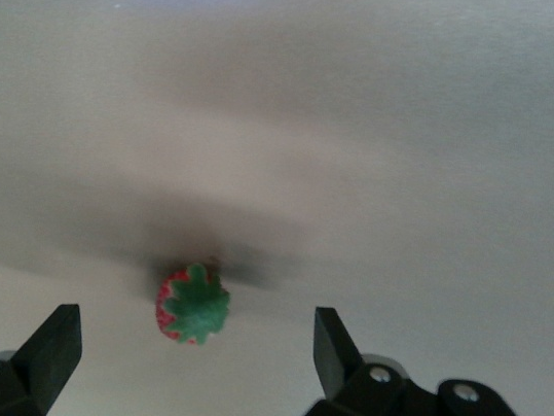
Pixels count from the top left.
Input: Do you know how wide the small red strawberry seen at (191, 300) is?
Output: ~29 millimeters.
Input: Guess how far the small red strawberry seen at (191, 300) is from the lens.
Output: ~161 millimeters.
